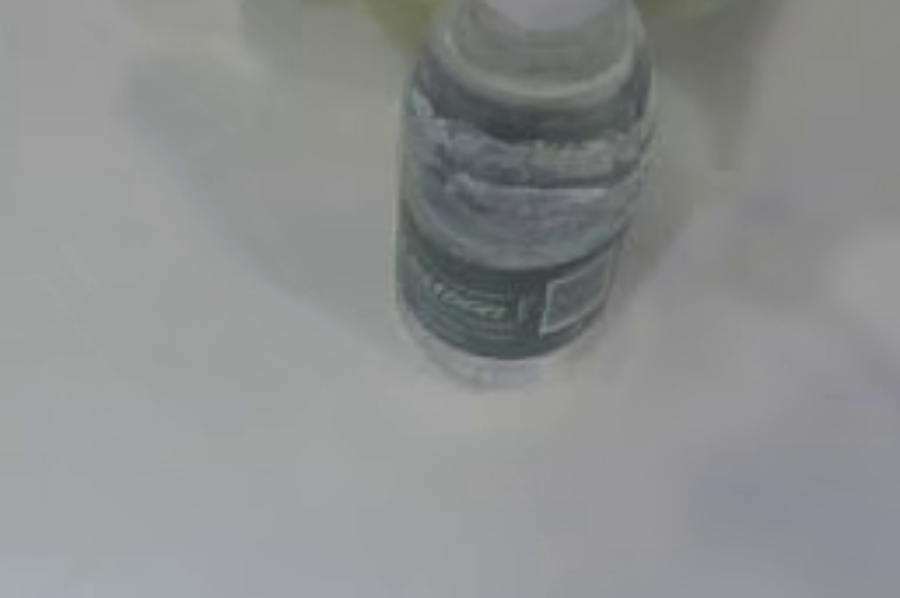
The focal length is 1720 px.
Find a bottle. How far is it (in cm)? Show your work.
Pixel: (530, 117)
Edges: (403, 110), (652, 123)
Size in the image = sqrt((652 - 403)**2 + (123 - 110)**2) = 249 px
Real size ~ 5.6 cm
Depth = focal length * real size / size in the image = 1720 * 5.6 / 249 = 38.7 cm
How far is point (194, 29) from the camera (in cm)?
53.9
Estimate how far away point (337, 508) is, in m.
0.482
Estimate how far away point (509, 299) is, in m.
0.429
